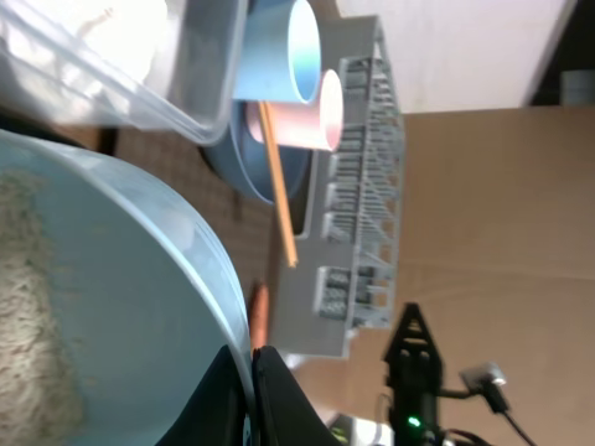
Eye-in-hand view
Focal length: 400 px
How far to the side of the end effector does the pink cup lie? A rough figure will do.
2 in right
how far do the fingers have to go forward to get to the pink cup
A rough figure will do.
approximately 12 in
